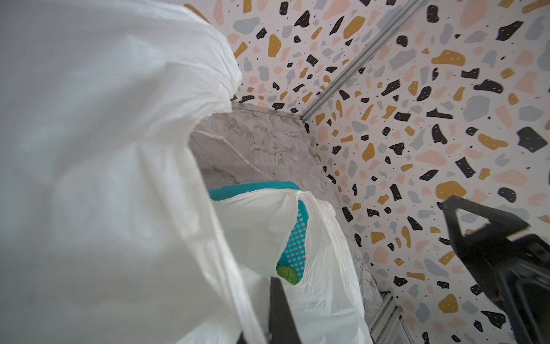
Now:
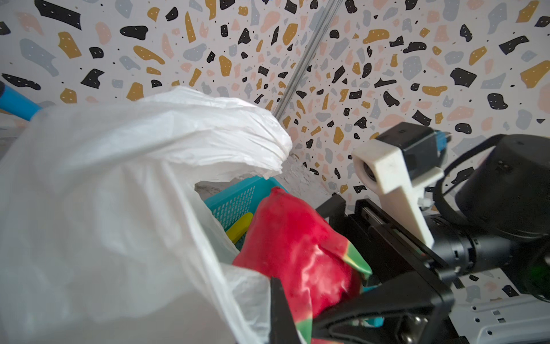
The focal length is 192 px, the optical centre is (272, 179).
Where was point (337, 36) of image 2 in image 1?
[404, 44]
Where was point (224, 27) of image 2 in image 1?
[285, 4]
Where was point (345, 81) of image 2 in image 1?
[395, 97]
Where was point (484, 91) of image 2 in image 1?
[548, 163]
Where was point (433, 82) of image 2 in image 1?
[494, 133]
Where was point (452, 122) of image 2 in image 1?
[497, 183]
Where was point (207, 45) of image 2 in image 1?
[261, 19]
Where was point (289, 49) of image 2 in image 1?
[346, 44]
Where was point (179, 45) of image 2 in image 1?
[232, 13]
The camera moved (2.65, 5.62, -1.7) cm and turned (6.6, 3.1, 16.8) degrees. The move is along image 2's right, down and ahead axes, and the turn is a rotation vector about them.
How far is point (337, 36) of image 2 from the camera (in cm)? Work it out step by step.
Same point in image 1: (404, 44)
Lens distortion: small, but non-square pixels can throw off triangulation
Depth by eye ≈ 68.8 cm
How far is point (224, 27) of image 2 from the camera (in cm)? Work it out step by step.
Same point in image 1: (285, 4)
Lens distortion: small, but non-square pixels can throw off triangulation
Depth by eye ≈ 49.9 cm
